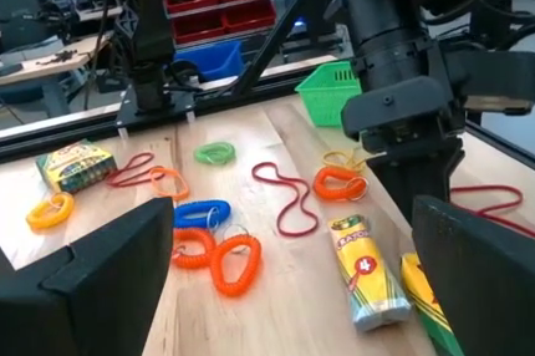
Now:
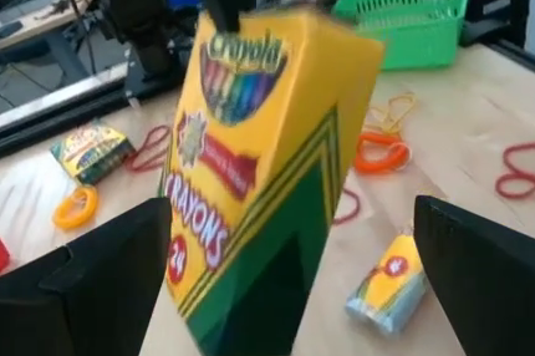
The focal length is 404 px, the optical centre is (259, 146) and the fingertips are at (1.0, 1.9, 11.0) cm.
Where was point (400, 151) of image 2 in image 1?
[358, 183]
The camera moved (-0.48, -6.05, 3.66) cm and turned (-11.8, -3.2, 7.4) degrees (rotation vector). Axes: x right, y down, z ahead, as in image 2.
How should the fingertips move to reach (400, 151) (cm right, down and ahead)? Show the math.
Match in image 1: (358, 183)
Lens distortion: small
Without the rotation = (358, 183) rotated by (11.8, 3.2, -7.4) degrees = (382, 85)
Disparity in y = 85 − 151 = -66 px
Pixels from centre = 85 − 146 = -61 px
Depth = (focal length × move down − pixels from centre × move ahead) / disparity = (404 × (-6.05) − (-61) × 3.66) / (-66) = (-2444.2 − (-223.26)) / (-66) = -2220.94 / (-66) = 33.7 cm
Right of the camera = (x − centre x) × depth / focal length = (400 − 259) × 33.7 / 404 = 11.8 cm
Down from the camera = (y − centre y) × depth / focal length = (151 − 146) × 33.7 / 404 = 0.4 cm
From the fingertips = (right, down, depth) − fingertips = (11.8, 0.4, 33.7) − (1.0, 1.9, 11.0) = (10.8, -1.5, 22.7) cm
Between the fingers? no
